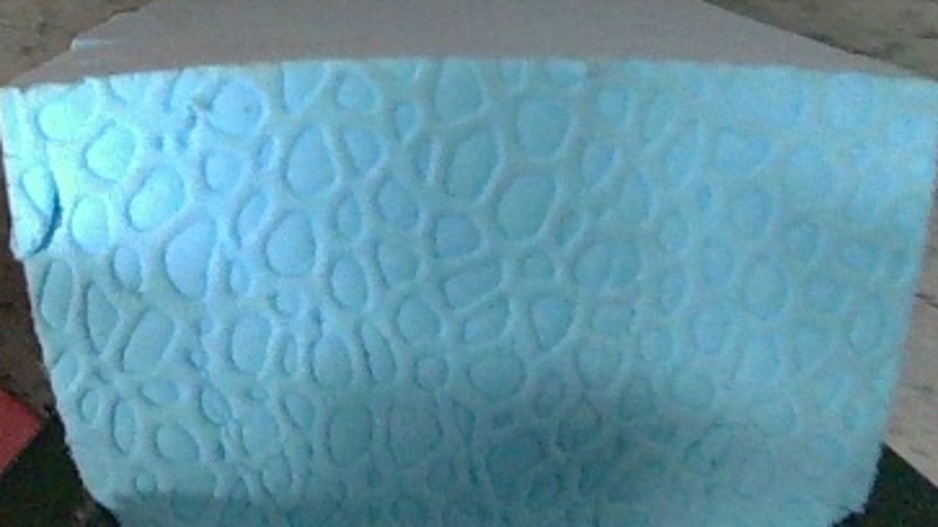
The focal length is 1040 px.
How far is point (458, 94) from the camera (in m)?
0.07
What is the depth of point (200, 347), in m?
0.07
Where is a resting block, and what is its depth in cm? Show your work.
Location: (471, 319)
Edge pixels: (50, 368), (897, 368)
Apparent size = 897 - 50 = 847 px
Real size ≈ 5.8 cm
Depth = focal length × real size / apparent size = 1040 × 5.8 / 847 = 7.1 cm
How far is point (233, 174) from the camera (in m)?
0.07
